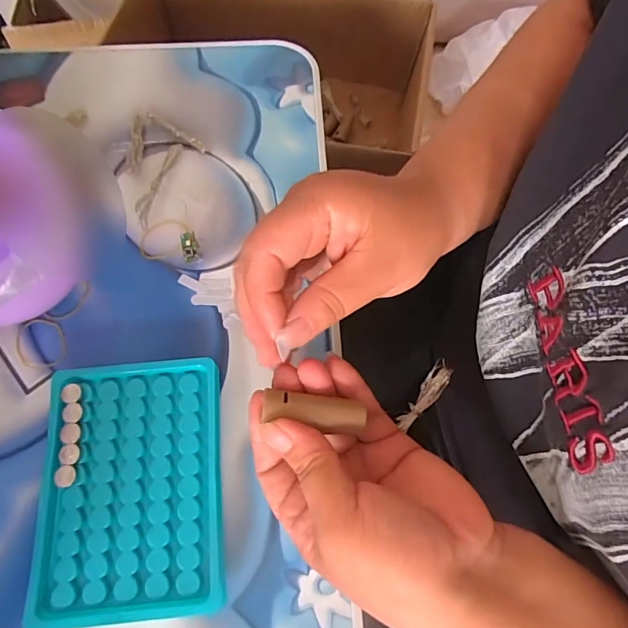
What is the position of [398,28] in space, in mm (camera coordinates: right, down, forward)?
(121, -408, 662)

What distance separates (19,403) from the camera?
0.274 meters

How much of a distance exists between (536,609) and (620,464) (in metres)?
0.062

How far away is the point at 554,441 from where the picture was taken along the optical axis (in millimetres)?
197

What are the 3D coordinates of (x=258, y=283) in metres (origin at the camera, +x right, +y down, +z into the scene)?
(-0.024, -0.013, 0.190)

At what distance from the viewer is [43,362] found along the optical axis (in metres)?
0.283

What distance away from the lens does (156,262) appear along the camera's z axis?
315mm

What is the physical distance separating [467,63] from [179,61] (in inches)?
33.10

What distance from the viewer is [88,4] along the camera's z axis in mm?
921

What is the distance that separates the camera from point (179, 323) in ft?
0.975

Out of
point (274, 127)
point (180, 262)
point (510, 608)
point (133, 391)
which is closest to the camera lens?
point (510, 608)

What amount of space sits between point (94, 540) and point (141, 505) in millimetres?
28

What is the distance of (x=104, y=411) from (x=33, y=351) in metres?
0.072

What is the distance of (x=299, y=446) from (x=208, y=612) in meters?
0.101

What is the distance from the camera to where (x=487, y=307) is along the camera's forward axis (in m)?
0.234

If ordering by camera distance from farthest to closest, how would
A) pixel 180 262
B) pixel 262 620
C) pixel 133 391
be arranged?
pixel 180 262
pixel 133 391
pixel 262 620

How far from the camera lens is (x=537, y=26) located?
0.285 meters

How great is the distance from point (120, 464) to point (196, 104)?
0.283 meters

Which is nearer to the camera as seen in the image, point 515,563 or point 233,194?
point 515,563

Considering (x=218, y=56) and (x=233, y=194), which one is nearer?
(x=233, y=194)

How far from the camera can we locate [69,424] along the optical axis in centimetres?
24.9

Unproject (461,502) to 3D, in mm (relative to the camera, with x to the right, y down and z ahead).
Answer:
(65, 83, 197)

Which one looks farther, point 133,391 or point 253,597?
point 133,391
